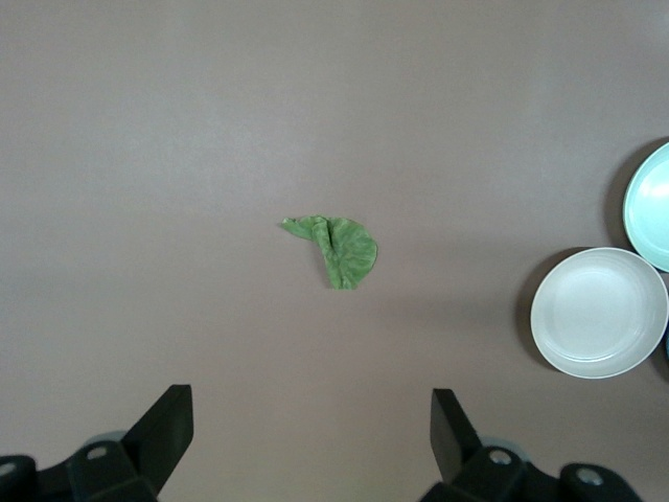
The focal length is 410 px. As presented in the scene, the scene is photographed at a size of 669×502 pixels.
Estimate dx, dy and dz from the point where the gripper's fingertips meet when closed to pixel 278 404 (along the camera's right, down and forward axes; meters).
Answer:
(-0.085, 0.176, 0.483)

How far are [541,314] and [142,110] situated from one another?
660 millimetres

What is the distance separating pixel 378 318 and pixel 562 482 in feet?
1.732

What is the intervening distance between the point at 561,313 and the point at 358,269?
313 mm

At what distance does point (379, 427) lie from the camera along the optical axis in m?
0.648

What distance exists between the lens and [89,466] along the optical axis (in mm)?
99

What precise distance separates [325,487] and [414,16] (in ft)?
2.414

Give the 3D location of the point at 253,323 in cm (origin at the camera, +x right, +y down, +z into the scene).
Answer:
(-13.1, 10.6, 63.0)

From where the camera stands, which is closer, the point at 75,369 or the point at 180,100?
the point at 180,100

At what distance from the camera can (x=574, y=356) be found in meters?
0.611

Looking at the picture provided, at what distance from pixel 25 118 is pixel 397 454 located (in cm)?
76.8

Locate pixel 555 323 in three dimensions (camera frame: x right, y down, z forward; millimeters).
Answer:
(328, 103, 606)

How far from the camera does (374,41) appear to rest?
1.850ft

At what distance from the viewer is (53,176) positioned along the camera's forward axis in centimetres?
60.4

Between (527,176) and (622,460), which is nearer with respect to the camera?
(527,176)

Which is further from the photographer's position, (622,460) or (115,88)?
(622,460)

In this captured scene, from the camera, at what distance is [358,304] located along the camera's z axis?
621 millimetres

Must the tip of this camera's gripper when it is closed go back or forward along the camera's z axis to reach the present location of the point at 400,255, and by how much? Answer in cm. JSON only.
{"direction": "forward", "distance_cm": 44.4}

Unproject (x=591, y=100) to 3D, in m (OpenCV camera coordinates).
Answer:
(0.358, -0.218, 0.567)

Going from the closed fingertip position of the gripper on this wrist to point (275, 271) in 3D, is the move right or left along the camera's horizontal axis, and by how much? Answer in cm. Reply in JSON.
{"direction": "left", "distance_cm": 8.4}

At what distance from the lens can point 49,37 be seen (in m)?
0.575

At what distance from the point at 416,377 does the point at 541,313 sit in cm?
21.1

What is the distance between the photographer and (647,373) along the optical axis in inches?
24.45

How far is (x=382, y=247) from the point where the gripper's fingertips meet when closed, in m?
0.455

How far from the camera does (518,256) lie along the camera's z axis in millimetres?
602
